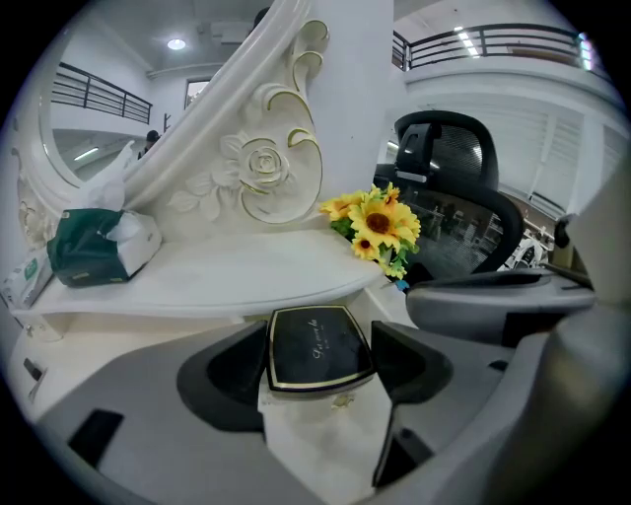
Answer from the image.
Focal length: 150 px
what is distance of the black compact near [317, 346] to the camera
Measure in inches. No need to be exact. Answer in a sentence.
The camera is separated from the black compact near [317, 346] by 4 inches.

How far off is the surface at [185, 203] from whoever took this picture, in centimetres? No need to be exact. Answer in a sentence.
The z-distance from the camera to the surface at [185, 203] is 15 centimetres.

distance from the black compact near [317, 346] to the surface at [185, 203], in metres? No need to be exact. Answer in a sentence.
Measured in 3D, the distance from the black compact near [317, 346] to the surface at [185, 203] is 0.22 metres.

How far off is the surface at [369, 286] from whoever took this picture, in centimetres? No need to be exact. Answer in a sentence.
In this image, the depth of the surface at [369, 286] is roughly 17 centimetres.

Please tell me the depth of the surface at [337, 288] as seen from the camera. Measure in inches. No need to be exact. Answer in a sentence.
In this image, the depth of the surface at [337, 288] is roughly 6 inches.

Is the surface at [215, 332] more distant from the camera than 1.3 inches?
Yes

